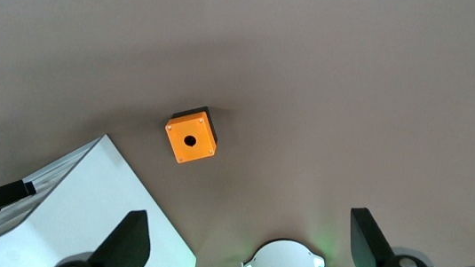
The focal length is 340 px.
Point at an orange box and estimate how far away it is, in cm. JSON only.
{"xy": [191, 132], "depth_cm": 62.3}
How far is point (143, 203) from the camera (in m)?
0.679
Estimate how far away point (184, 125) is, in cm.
61.9
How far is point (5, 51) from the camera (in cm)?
62.6
